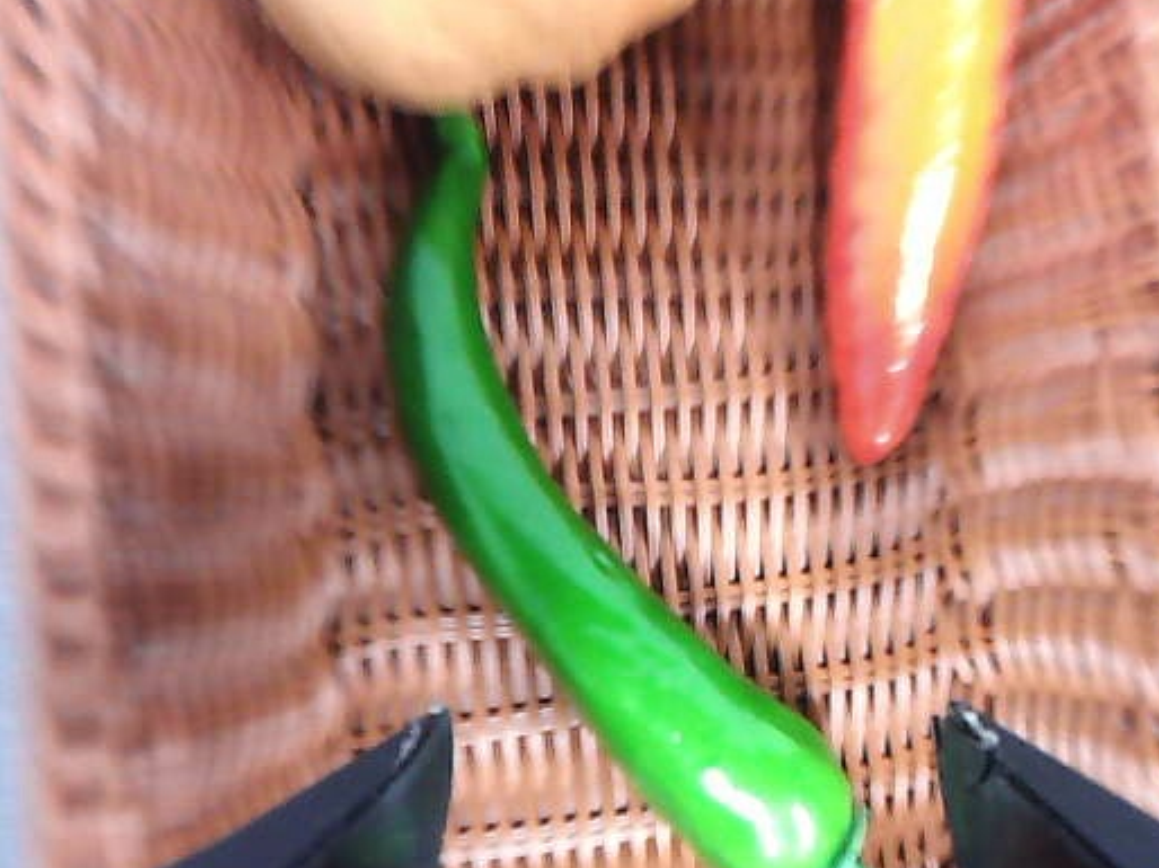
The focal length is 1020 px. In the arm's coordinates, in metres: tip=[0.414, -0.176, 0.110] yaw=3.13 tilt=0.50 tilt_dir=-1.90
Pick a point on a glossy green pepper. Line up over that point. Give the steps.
Glossy green pepper: at (569, 600)
Spot straight below the gripper: (656, 718)
Offset right in the image ≈ -0.014 m
Offset up in the image ≈ 0.021 m
Image right, in the arm's axes = (cos(yaw), sin(yaw)) = (cos(3.13), sin(3.13)) = (-1.000, 0.012)
Image up, in the arm's axes = (-sin(yaw), cos(yaw)) = (-0.012, -1.000)
Move = offset right × image right + offset up × image up = -0.014 × (-1.000, 0.012) + 0.021 × (-0.012, -1.000) = (0.014, -0.021) m
New position = tip + move = (0.414, -0.176) + (0.014, -0.021) = (0.428, -0.197) m
Length of the move = √(0.014² + (-0.021)²) = 0.025 m
Lined up already (within 0.02 m)? 0.025 ≥ 0.02, so no
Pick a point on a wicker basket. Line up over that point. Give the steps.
Wicker basket: at (1045, 555)
Spot straight below the gripper: (656, 718)
Offset right in the image ≈ 0.086 m
Offset up in the image ≈ 0.031 m
Image right, in the arm's axes = (cos(yaw), sin(yaw)) = (cos(3.13), sin(3.13)) = (-1.000, 0.012)
Image up, in the arm's axes = (-sin(yaw), cos(yaw)) = (-0.012, -1.000)
Move = offset right × image right + offset up × image up = 0.086 × (-1.000, 0.012) + 0.031 × (-0.012, -1.000) = (-0.086, -0.030) m
New position = tip + move = (0.414, -0.176) + (-0.086, -0.030) = (0.328, -0.206) m
Length of the move = √((-0.086)² + (-0.030)²) = 0.091 m
Lined up already (within 0.02 m)? 0.091 ≥ 0.02, so no
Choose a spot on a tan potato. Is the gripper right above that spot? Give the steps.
Tan potato: at (456, 25)
Spot straight below the gripper: (656, 718)
Offset right in the image ≈ -0.035 m
Offset up in the image ≈ 0.123 m
Image right, in the arm's axes = (cos(yaw), sin(yaw)) = (cos(3.13), sin(3.13)) = (-1.000, 0.012)
Image up, in the arm's axes = (-sin(yaw), cos(yaw)) = (-0.012, -1.000)
Move = offset right × image right + offset up × image up = -0.035 × (-1.000, 0.012) + 0.123 × (-0.012, -1.000) = (0.034, -0.123) m
New position = tip + move = (0.414, -0.176) + (0.034, -0.123) = (0.448, -0.299) m
Length of the move = √(0.034² + (-0.123)²) = 0.128 m
Lined up (within 0.02 m)? 0.128 ≥ 0.02, so no
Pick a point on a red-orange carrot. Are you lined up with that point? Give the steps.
Red-orange carrot: at (909, 197)
Spot straight below the gripper: (656, 718)
Offset right in the image ≈ 0.054 m
Offset up in the image ≈ 0.103 m
Image right, in the arm's axes = (cos(yaw), sin(yaw)) = (cos(3.13), sin(3.13)) = (-1.000, 0.012)
Image up, in the arm's axes = (-sin(yaw), cos(yaw)) = (-0.012, -1.000)
Move = offset right × image right + offset up × image up = 0.054 × (-1.000, 0.012) + 0.103 × (-0.012, -1.000) = (-0.055, -0.102) m
New position = tip + move = (0.414, -0.176) + (-0.055, -0.102) = (0.359, -0.278) m
Length of the move = √((-0.055)² + (-0.102)²) = 0.116 m
Lined up (within 0.02 m)? 0.116 ≥ 0.02, so no
